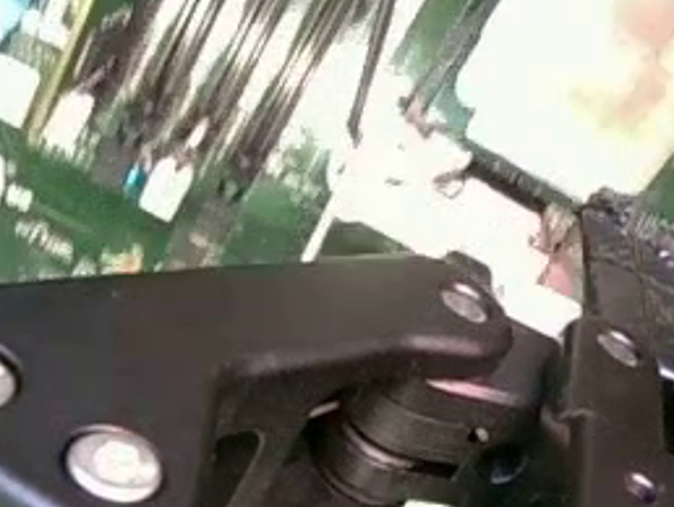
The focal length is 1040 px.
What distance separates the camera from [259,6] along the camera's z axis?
0.199 meters

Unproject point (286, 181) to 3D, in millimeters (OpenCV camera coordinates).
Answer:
(-10, -14, 218)

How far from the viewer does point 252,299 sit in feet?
0.324

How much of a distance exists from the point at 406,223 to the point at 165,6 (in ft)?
0.193

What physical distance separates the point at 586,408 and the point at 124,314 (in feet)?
0.145

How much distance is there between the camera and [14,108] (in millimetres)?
220

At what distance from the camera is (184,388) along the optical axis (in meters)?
0.083

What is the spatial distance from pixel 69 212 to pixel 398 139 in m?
0.073

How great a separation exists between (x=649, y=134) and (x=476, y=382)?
0.329 feet

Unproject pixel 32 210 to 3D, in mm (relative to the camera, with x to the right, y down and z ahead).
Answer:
(-62, -8, 231)

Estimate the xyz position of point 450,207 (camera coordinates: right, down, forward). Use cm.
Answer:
(2.3, -0.9, 20.8)

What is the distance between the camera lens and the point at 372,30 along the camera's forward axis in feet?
0.647

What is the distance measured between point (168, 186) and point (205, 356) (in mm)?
119

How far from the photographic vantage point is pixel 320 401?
0.331 feet

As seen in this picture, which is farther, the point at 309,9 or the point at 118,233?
the point at 118,233

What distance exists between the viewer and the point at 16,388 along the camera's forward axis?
0.250 ft

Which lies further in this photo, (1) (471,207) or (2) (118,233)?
(2) (118,233)

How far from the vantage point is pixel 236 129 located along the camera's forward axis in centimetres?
21.1

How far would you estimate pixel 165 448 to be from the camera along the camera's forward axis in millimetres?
76
